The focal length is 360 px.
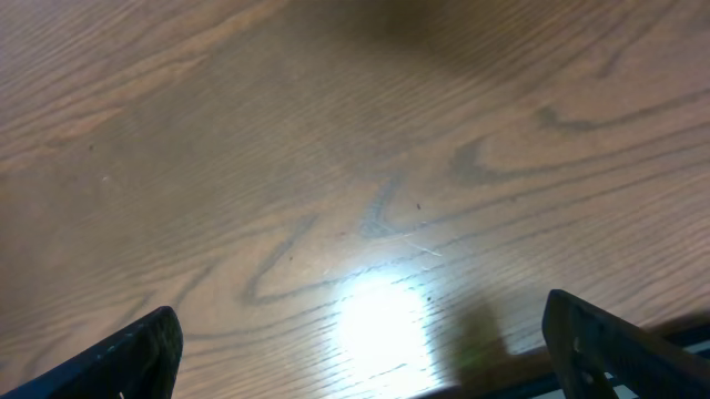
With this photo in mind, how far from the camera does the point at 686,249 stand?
0.276 m

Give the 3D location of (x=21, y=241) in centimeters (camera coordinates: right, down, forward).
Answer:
(-36.5, 4.8, 39.4)

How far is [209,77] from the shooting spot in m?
0.339

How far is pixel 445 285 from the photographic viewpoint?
1.025ft

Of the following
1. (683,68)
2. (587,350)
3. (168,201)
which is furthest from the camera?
(168,201)

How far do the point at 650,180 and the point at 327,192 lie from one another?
0.259 meters

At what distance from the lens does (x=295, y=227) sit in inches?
13.14

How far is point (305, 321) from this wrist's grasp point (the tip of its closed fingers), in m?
0.261

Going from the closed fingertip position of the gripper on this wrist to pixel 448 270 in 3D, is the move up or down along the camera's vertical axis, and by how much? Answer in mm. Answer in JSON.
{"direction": "down", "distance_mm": 28}

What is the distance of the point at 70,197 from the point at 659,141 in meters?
0.547

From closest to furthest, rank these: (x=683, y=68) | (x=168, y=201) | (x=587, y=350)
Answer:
(x=587, y=350), (x=683, y=68), (x=168, y=201)

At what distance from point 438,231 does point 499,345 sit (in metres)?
0.111

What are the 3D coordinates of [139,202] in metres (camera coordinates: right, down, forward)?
(-0.216, 0.004, 0.363)

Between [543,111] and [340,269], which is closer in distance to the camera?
[543,111]

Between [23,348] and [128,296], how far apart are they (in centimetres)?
15.6

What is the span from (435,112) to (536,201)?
4.35 inches

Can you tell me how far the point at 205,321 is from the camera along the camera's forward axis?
359mm

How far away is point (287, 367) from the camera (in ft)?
1.134

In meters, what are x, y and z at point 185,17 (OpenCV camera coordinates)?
(-0.157, -0.172, 0.339)

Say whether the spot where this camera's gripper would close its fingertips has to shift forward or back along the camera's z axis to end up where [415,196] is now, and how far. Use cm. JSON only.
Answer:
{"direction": "forward", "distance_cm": 21.7}

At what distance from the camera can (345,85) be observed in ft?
1.035

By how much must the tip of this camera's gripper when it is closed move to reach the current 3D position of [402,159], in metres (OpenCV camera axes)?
(0.044, -0.068, 0.217)

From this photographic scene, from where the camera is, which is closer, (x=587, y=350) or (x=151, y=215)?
(x=587, y=350)

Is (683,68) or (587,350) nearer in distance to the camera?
(587,350)

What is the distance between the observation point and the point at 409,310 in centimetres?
32.0

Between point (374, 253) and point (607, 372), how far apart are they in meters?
0.249

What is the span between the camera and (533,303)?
300 millimetres
